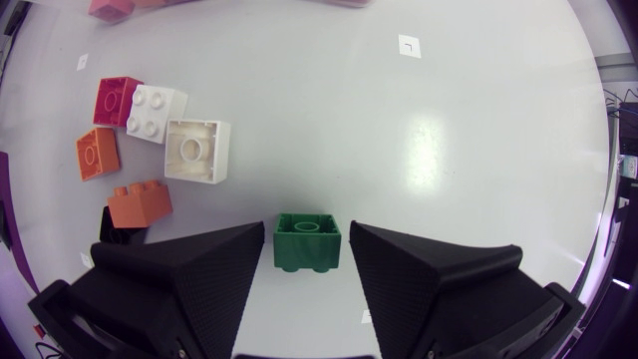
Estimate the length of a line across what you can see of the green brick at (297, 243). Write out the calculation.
Real size: about 3.4 cm
Endpoints: (273, 243), (340, 243)
Size in the image = 340 - 273 = 67 px
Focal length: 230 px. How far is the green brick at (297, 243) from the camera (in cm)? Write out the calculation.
Depth = focal length * real size / size in the image = 230 * 3.4 / 67 = 11.7 cm
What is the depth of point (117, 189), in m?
0.10
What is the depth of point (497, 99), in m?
0.13
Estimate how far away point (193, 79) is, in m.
0.12
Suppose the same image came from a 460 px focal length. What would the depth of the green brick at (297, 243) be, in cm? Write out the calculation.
Depth = focal length * real size / size in the image = 460 * 3.4 / 67 = 23.3 cm
